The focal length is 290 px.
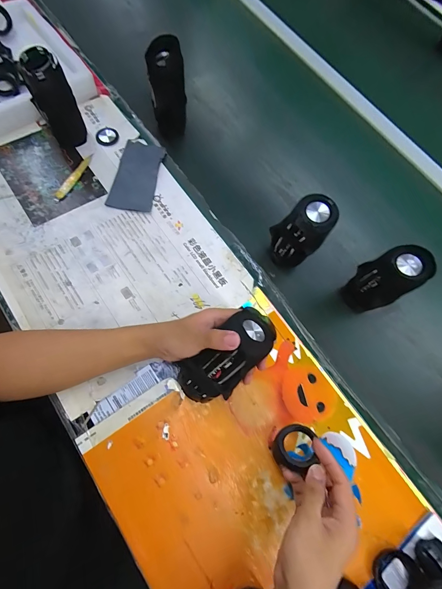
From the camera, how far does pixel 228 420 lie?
0.435m

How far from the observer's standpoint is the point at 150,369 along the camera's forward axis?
1.443 ft

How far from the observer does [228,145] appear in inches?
26.05

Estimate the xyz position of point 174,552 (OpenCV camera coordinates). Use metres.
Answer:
(-0.062, 0.336, 0.362)

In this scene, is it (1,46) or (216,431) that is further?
(1,46)

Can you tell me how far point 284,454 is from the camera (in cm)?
40.0

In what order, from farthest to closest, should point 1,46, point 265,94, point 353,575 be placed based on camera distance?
point 265,94
point 1,46
point 353,575

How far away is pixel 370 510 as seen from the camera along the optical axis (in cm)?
42.6

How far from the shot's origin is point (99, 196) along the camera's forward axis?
0.527 metres

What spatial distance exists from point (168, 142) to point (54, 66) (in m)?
0.254

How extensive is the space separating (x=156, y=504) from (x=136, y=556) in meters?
0.060

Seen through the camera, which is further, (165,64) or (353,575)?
(165,64)

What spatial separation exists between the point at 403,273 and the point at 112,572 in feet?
1.891

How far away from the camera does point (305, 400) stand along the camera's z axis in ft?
1.522

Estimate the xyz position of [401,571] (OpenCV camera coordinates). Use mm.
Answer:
(251, 388, 414)

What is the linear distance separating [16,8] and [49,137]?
1.136 ft

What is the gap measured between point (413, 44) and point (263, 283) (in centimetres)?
103.6

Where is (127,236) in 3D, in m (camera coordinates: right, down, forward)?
(-0.173, -0.106, 0.511)

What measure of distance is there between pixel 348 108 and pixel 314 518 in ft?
3.250

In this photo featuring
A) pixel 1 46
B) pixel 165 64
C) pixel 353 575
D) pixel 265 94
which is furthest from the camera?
pixel 265 94

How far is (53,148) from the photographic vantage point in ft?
1.790

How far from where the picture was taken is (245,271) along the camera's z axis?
0.522m

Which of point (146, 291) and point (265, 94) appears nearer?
point (146, 291)
